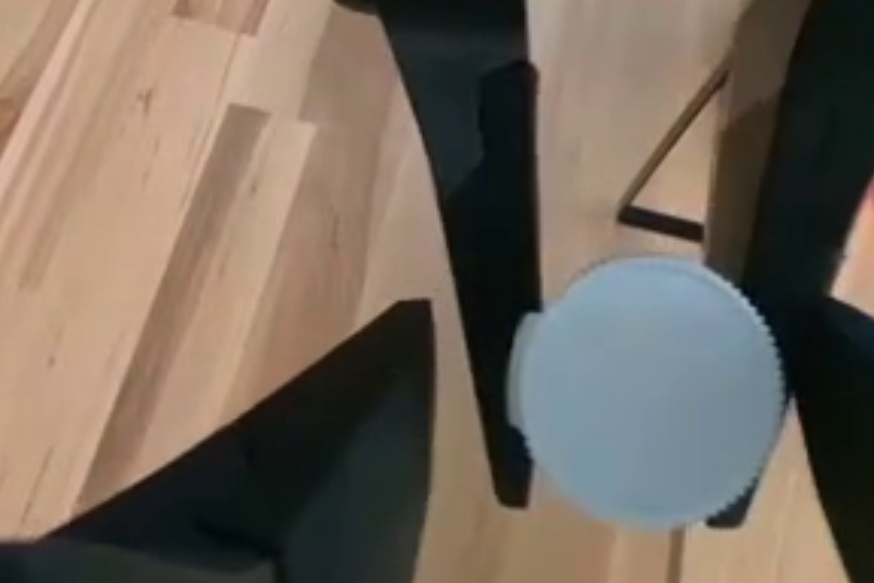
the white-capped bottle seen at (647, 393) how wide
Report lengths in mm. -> 29 mm.
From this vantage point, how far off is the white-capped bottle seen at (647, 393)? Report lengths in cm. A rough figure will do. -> 10 cm.
